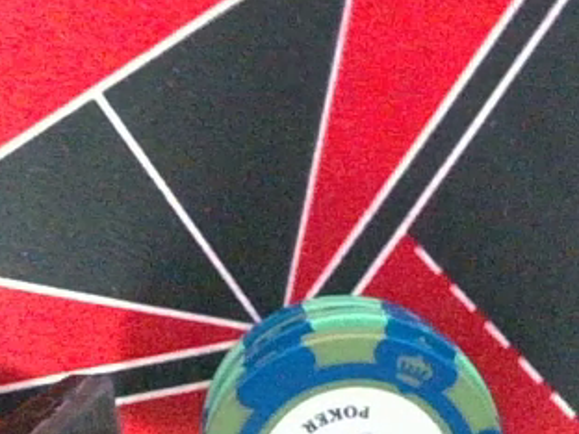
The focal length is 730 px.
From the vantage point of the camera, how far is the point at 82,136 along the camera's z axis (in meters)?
0.099

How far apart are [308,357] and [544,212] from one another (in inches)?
1.54

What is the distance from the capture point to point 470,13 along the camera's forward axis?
0.095 m

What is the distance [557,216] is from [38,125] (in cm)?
7.3

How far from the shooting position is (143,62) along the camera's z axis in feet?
0.318

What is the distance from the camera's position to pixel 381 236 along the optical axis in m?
0.102

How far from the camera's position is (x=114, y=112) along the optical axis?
0.098 metres

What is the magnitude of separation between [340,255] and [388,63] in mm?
27

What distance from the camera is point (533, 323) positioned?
0.342ft

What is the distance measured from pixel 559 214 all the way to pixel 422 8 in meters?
0.035

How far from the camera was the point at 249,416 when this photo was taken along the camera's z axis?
93 millimetres

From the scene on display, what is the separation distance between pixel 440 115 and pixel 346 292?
0.092 feet

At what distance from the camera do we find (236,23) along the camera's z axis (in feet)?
0.314

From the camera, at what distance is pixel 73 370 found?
106mm

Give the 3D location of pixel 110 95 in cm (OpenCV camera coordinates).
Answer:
(-2.4, -1.6, 9.8)

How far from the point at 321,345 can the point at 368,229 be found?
0.061ft

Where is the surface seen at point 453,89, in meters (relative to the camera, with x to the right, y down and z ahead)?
(0.023, -0.017, 0.097)

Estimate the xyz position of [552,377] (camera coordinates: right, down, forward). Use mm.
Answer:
(39, 24, 106)
